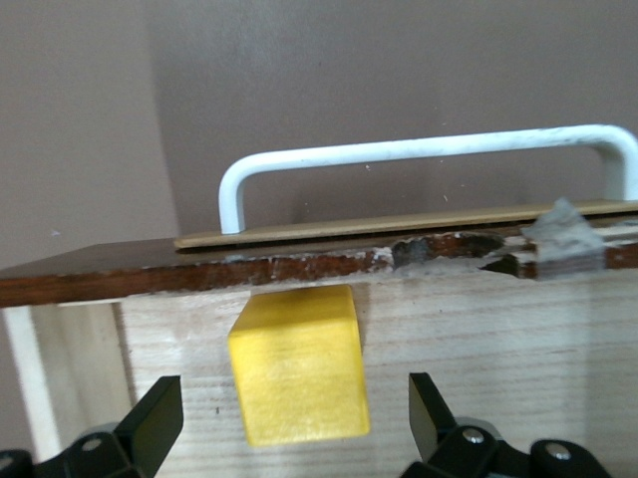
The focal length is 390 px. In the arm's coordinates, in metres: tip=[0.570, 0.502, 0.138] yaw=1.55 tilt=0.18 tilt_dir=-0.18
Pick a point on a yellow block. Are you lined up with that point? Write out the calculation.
Yellow block: pixel (297, 363)
Where the gripper would land: (296, 380)
Gap right in the image ≈ 0.004 m
Gap up in the image ≈ 0.024 m
Image right, in the arm's axes = (cos(yaw), sin(yaw)) = (cos(1.55), sin(1.55)) = (0.021, 1.000)
Image up, in the arm's axes = (-sin(yaw), cos(yaw)) = (-1.000, 0.021)
Move = gap right × image right + gap up × image up = 0.004 × (0.021, 1.000) + 0.024 × (-1.000, 0.021) = (-0.024, 0.005) m
Goal = tip + move = (0.570, 0.502) + (-0.024, 0.005) = (0.546, 0.507) m
Distance to move = √((-0.024)² + 0.005²) = 0.025 m
Lined up (within 0.02 m)? 0.025 ≥ 0.02, so no
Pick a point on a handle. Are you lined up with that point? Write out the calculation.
Handle: pixel (429, 147)
Where the gripper would land: (296, 380)
Gap right in the image ≈ 0.052 m
Gap up in the image ≈ 0.095 m
Image right, in the arm's axes = (cos(yaw), sin(yaw)) = (cos(1.55), sin(1.55)) = (0.021, 1.000)
Image up, in the arm's axes = (-sin(yaw), cos(yaw)) = (-1.000, 0.021)
Move = gap right × image right + gap up × image up = 0.052 × (0.021, 1.000) + 0.095 × (-1.000, 0.021) = (-0.094, 0.054) m
Goal = tip + move = (0.570, 0.502) + (-0.094, 0.054) = (0.476, 0.556) m
Distance to move = √((-0.094)² + 0.054²) = 0.108 m
Lined up (within 0.02 m)? 0.108 ≥ 0.02, so no
